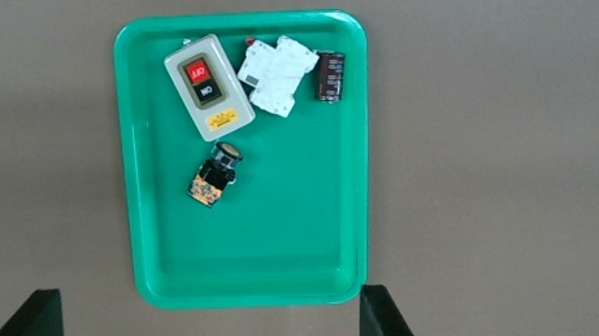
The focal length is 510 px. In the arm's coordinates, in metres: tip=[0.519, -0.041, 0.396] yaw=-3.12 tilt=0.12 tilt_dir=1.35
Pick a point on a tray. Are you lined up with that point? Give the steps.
Tray: pixel (281, 240)
Spot straight below the gripper: (246, 94)
Offset right in the image ≈ 0.036 m
Offset up in the image ≈ -0.182 m
Image right, in the arm's axes = (cos(yaw), sin(yaw)) = (cos(-3.12), sin(-3.12)) = (-1.000, -0.022)
Image up, in the arm's axes = (-sin(yaw), cos(yaw)) = (0.022, -1.000)
Move = offset right × image right + offset up × image up = 0.036 × (-1.000, -0.022) + (-0.182) × (0.022, -1.000) = (-0.040, 0.181) m
New position = tip + move = (0.519, -0.041) + (-0.040, 0.181) = (0.479, 0.140) m
Distance to move = √((-0.040)² + 0.181²) = 0.185 m
Lined up (within 0.02 m)? 0.185 ≥ 0.02, so no
